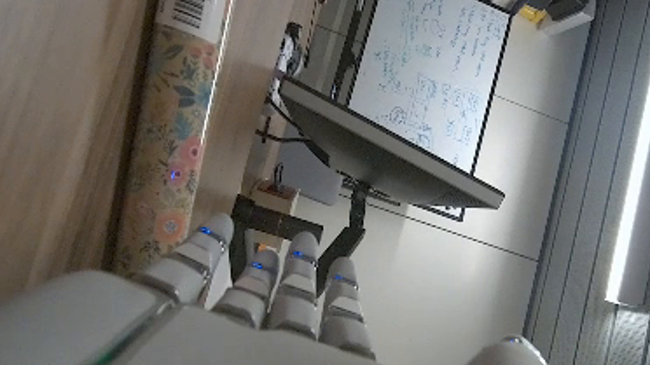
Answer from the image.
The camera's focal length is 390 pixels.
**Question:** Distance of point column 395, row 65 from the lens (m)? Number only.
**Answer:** 2.13

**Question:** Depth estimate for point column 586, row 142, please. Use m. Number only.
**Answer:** 2.18

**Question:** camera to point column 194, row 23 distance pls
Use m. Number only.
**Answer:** 0.23

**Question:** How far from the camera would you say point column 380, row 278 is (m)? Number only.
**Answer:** 2.26

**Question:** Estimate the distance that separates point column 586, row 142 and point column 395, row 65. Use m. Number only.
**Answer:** 1.22

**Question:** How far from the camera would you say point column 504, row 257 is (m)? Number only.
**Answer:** 2.27

